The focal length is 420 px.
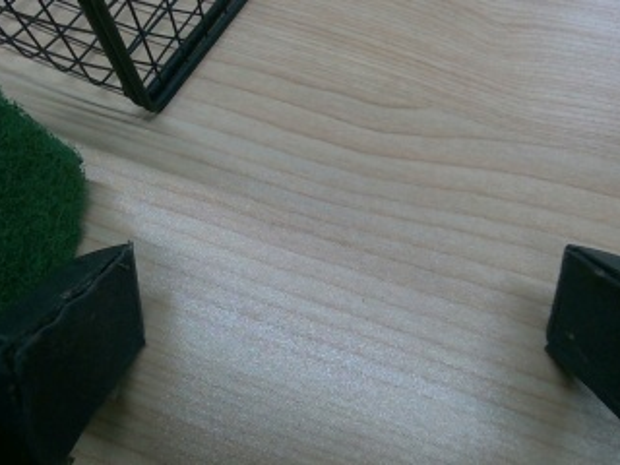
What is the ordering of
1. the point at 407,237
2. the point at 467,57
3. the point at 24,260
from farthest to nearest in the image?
the point at 467,57 > the point at 407,237 > the point at 24,260

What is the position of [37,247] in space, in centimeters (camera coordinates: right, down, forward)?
(-6.0, 0.3, 9.2)

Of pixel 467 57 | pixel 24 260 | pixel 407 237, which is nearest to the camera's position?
pixel 24 260

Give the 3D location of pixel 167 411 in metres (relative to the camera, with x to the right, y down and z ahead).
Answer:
(-0.031, 0.039, 0.092)

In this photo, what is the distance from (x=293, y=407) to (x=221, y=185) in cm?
6.0

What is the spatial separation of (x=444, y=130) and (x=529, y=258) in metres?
0.043

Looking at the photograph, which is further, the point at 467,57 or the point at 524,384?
the point at 467,57

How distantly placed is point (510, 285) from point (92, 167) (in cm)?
11.6

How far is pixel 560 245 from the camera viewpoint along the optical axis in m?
0.107

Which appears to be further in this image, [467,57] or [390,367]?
[467,57]

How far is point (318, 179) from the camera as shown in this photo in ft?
0.381

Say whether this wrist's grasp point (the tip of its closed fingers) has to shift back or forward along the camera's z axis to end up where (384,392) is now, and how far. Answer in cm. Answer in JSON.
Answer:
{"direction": "back", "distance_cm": 2.0}

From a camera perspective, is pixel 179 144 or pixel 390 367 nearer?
pixel 390 367

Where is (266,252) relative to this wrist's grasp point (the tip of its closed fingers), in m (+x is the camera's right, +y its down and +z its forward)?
(-0.019, -0.001, -0.006)

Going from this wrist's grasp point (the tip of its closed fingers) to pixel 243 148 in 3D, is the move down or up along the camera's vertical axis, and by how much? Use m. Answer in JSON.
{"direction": "up", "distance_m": 0.031}

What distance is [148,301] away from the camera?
4.03 inches

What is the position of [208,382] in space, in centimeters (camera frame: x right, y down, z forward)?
(-2.3, 3.4, 9.4)

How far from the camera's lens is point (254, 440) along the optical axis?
8.9 cm

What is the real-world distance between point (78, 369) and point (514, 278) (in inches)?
3.73

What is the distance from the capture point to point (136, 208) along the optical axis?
11.3 cm

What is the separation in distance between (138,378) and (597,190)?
126 mm

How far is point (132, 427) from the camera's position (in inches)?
3.56

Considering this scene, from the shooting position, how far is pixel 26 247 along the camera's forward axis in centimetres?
8.8

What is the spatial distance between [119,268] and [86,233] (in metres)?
0.043

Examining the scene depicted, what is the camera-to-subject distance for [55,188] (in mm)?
98

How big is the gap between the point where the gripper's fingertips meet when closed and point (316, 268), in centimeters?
1.0

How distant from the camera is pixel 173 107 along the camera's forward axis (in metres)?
0.128
